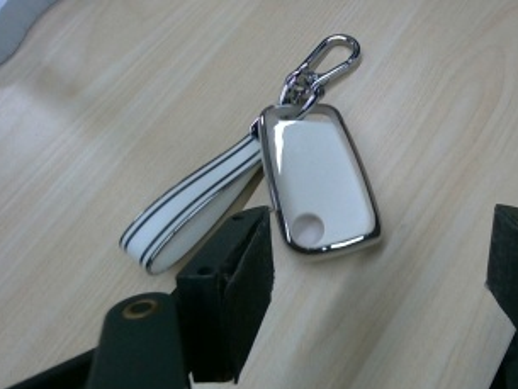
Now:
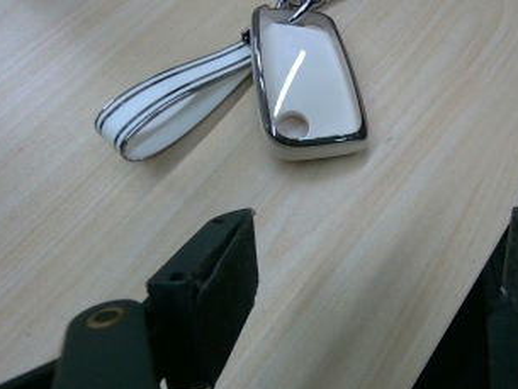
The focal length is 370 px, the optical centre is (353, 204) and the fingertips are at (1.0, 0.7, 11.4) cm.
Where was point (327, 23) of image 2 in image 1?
[331, 113]
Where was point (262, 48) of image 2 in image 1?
[271, 148]
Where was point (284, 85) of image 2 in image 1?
[296, 186]
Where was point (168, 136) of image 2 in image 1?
[190, 241]
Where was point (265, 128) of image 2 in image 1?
[281, 233]
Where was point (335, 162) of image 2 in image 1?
[352, 255]
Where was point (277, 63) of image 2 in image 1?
[288, 164]
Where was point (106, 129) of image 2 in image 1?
[131, 249]
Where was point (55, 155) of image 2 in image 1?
[82, 264]
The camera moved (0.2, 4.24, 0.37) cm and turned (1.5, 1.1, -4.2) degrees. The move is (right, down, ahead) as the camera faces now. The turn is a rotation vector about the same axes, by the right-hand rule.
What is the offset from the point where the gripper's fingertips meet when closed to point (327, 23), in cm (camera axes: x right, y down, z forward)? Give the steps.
Same point in image 1: (331, 113)
Lens distortion: small
Corrected for the turn = (331, 113) rotated by (-1.5, -1.1, 4.2) degrees = (330, 121)
Disparity in y = 121 - 23 = 98 px
Pixels from centre = 121 - 204 = -83 px
Depth = (focal length * move down - pixels from centre * move ahead) / disparity = (370 * 4.24 - (-83) * 0.37) / 98 = (1568.8 - (-30.71)) / 98 = 1599.51 / 98 = 16.3 cm
Right of the camera = (x - centre x) * depth / focal length = (327 - 353) * 16.3 / 370 = -1.1 cm
Down from the camera = (y - centre y) * depth / focal length = (23 - 204) * 16.3 / 370 = -8.0 cm
Offset = (right, down, depth) - fingertips = (-1.1, -8.0, 16.3) - (1.0, 0.7, 11.4) = (-2.1, -8.7, 4.9) cm
Between the fingers? no
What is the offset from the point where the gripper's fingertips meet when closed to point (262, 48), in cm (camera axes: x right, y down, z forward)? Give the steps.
Same point in image 1: (271, 148)
Lens distortion: small
Corrected for the turn = (271, 148) rotated by (-1.5, -1.1, 4.2) degrees = (268, 152)
Disparity in y = 152 - 48 = 104 px
Pixels from centre = 152 - 204 = -52 px
Depth = (focal length * move down - pixels from centre * move ahead) / disparity = (370 * 4.24 - (-52) * 0.37) / 104 = (1568.8 - (-19.24)) / 104 = 1588.04 / 104 = 15.3 cm
Right of the camera = (x - centre x) * depth / focal length = (262 - 353) * 15.3 / 370 = -3.8 cm
Down from the camera = (y - centre y) * depth / focal length = (48 - 204) * 15.3 / 370 = -6.5 cm
Offset = (right, down, depth) - fingertips = (-3.8, -6.5, 15.3) - (1.0, 0.7, 11.4) = (-4.8, -7.2, 3.9) cm
Between the fingers? no
